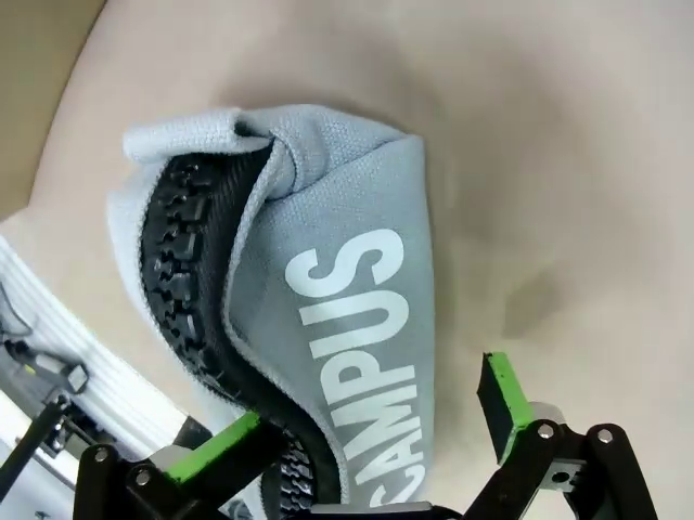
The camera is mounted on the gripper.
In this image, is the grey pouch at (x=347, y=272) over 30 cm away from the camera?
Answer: No.
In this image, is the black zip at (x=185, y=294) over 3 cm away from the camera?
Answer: Yes.
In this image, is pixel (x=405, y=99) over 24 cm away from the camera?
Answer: No.
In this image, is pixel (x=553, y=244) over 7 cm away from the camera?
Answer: Yes.
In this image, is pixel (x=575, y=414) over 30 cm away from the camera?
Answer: No.
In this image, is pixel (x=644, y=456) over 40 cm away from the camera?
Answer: No.
